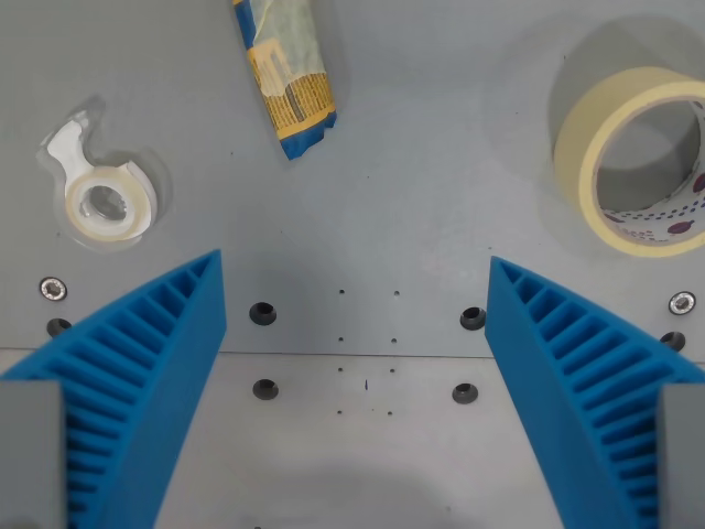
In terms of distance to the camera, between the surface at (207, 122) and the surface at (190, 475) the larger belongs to the surface at (190, 475).
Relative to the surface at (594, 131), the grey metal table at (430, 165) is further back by 5.3 cm.
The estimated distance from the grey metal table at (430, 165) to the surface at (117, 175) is 18.5 cm.
